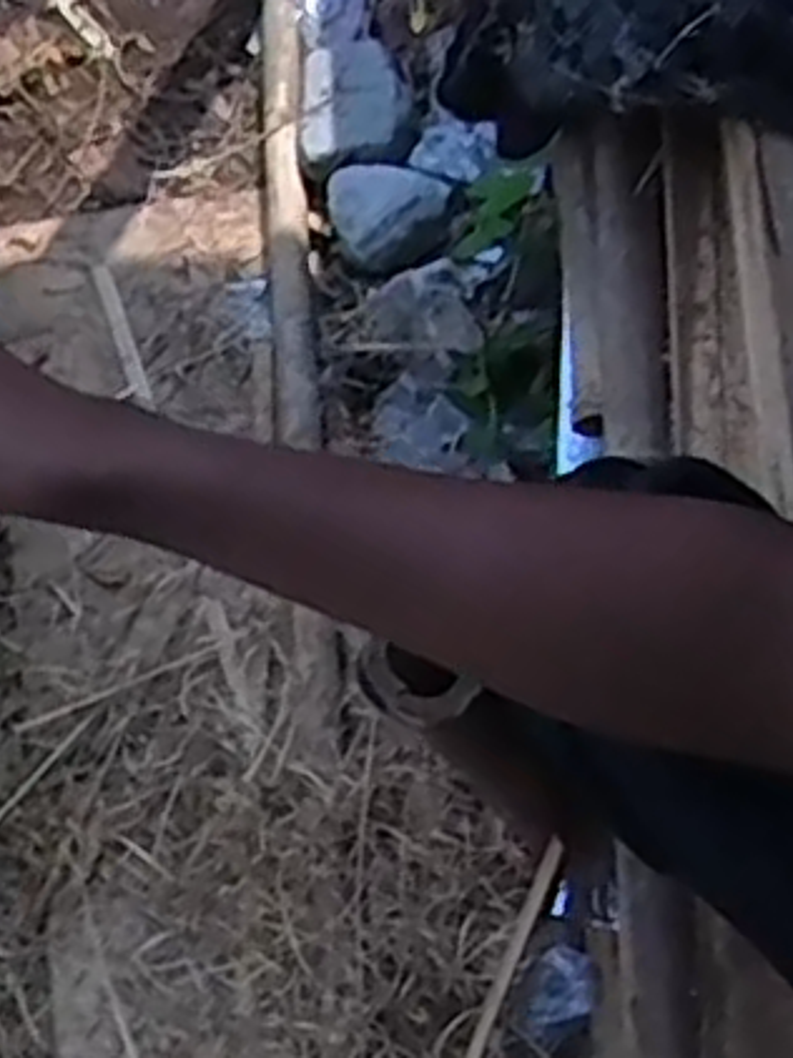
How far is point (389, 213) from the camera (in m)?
1.650
